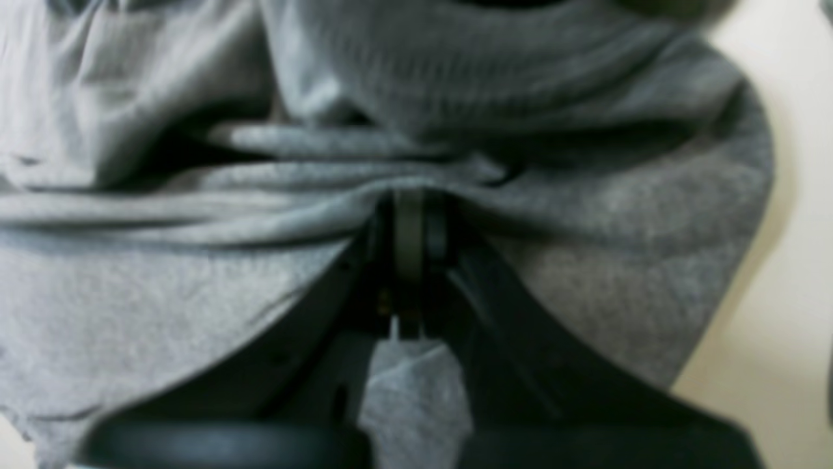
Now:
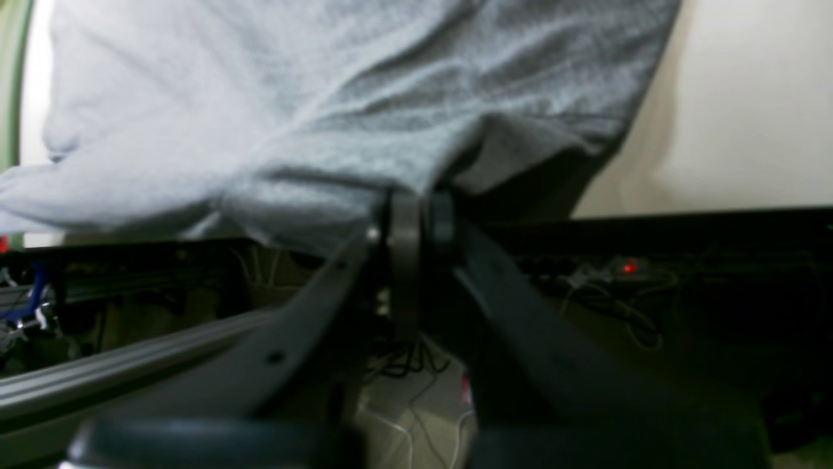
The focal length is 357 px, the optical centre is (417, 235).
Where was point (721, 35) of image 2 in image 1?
out of view
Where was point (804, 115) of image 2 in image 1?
out of view
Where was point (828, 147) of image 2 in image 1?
out of view
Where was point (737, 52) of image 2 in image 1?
out of view
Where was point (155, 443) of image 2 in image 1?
on the gripper
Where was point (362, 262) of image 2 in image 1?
on the gripper
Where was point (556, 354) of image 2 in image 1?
on the gripper
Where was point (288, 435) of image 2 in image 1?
on the gripper
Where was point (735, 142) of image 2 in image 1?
out of view
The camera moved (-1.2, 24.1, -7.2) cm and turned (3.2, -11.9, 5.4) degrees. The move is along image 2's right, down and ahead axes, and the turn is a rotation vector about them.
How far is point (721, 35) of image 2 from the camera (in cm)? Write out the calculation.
In image 1: out of view, so can't triangulate
Depth by eye ≈ 14.7 cm
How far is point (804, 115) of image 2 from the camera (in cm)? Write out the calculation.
In image 1: out of view, so can't triangulate
Depth by eye ≈ 13.7 cm
